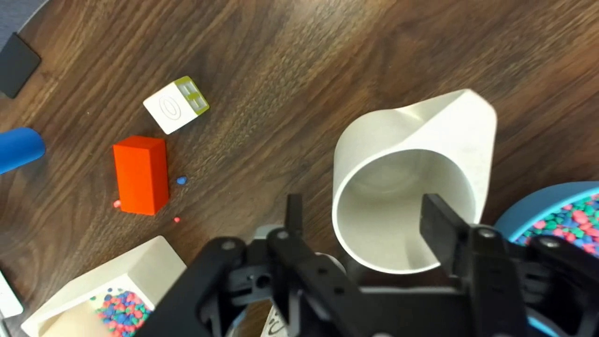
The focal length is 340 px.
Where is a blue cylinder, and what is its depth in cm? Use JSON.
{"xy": [21, 143], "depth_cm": 29.7}
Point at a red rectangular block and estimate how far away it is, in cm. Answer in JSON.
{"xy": [140, 151], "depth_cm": 27.8}
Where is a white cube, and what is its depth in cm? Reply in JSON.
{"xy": [175, 106], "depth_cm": 26.1}
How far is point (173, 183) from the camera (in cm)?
32.3
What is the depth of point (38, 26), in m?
0.277
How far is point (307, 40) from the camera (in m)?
0.262
